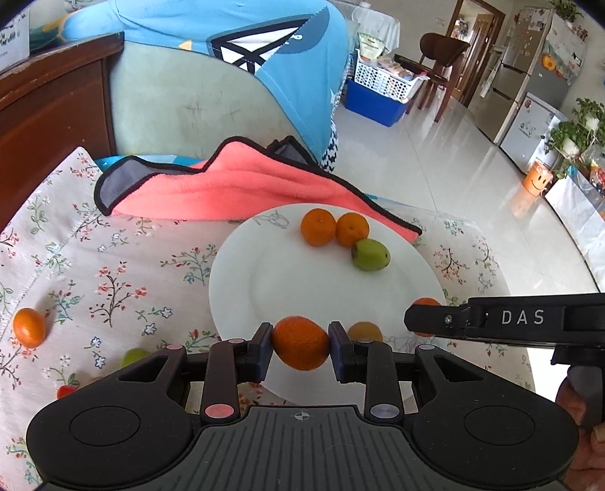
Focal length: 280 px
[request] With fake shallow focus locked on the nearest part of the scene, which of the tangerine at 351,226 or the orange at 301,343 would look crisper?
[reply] the orange
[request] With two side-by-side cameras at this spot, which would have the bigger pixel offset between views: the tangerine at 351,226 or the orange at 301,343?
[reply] the orange
